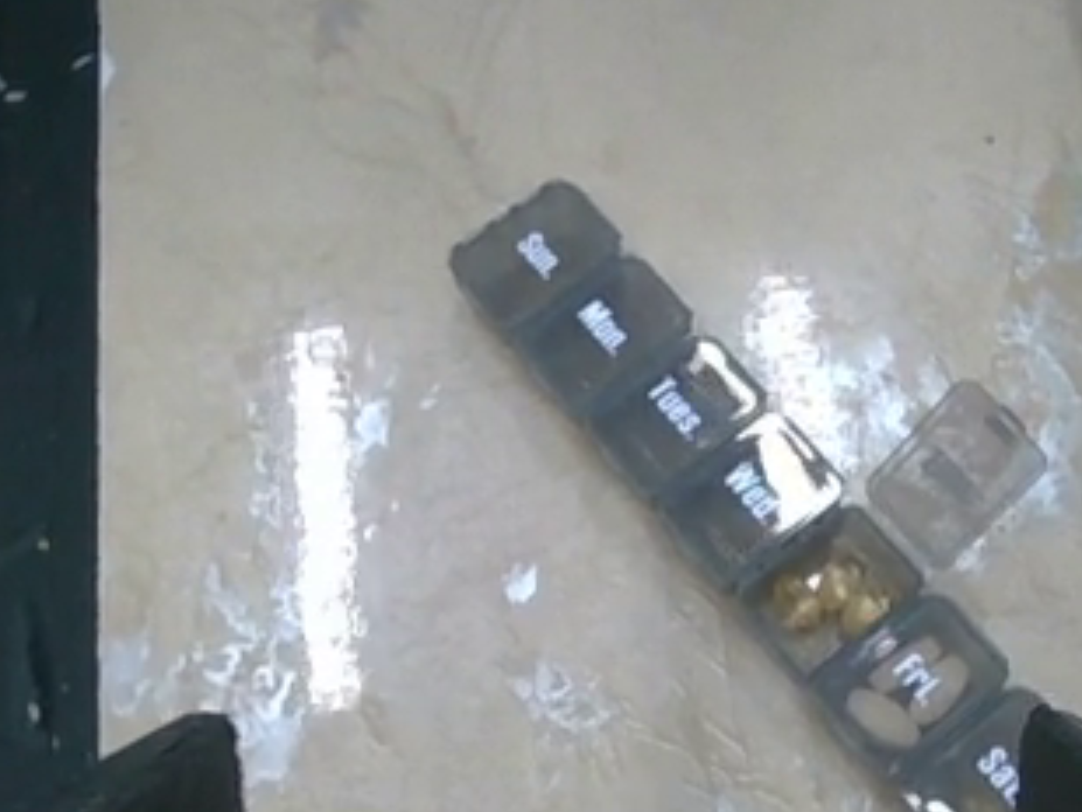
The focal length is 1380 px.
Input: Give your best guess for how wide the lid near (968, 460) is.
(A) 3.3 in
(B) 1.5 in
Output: B
